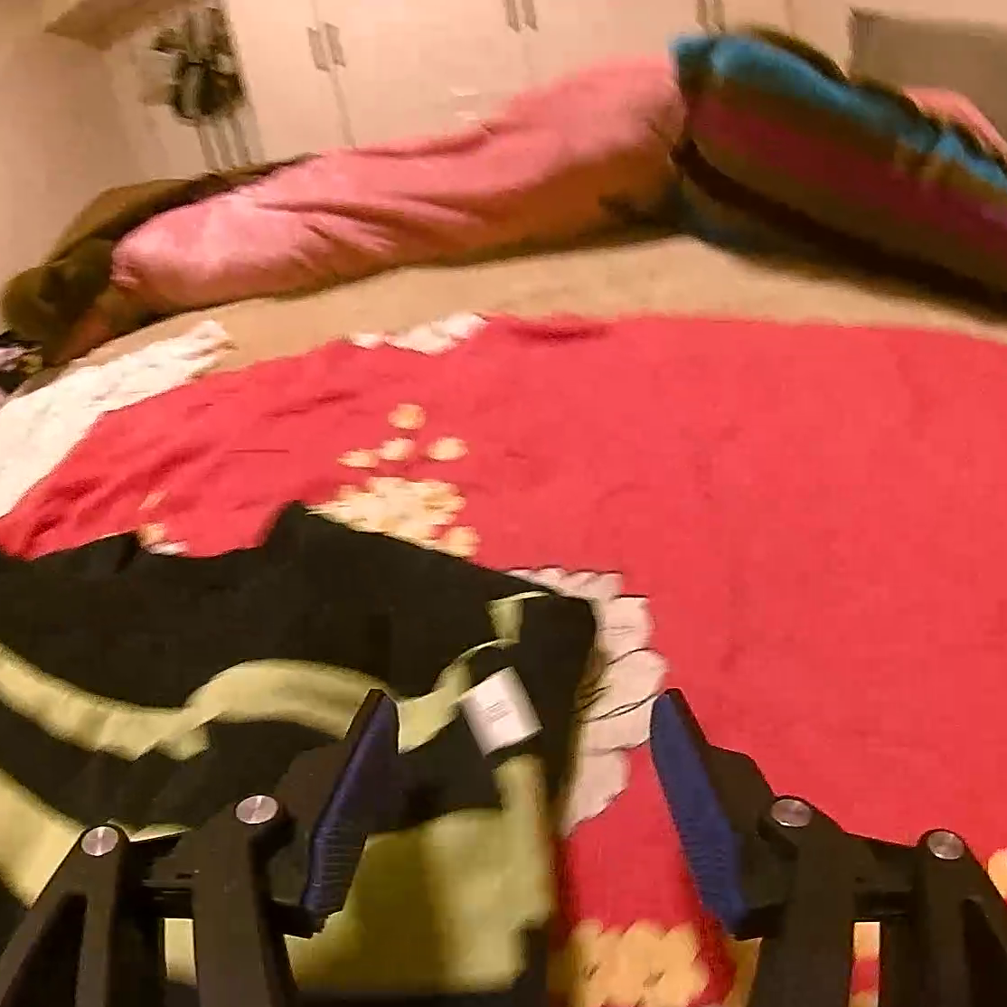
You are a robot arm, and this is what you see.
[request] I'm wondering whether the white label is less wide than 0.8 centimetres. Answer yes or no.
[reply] No.
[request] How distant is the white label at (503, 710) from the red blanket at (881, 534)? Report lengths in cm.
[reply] The white label lies at a distance from the red blanket of about 18.4 centimetres.
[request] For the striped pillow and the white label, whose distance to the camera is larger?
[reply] Of the striped pillow and the white label, the more remote from the camera is the striped pillow.
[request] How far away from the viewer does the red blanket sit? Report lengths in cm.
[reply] The picture puts the red blanket at a depth of 21.0 centimetres.
